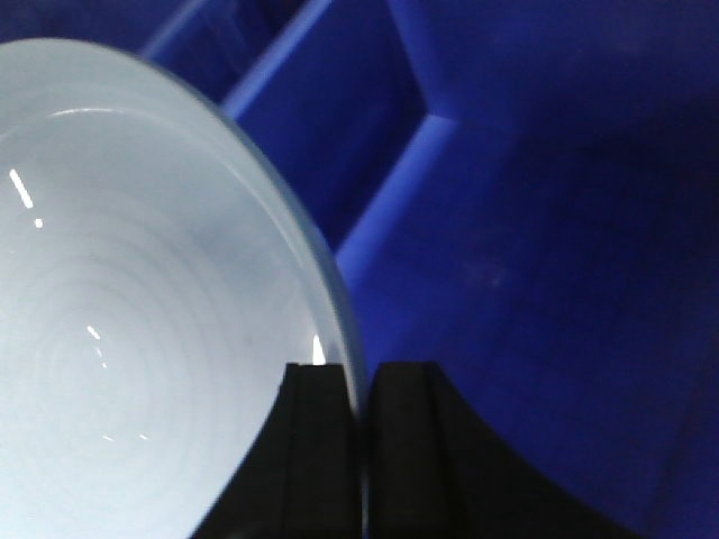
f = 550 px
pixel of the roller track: Not in this picture.
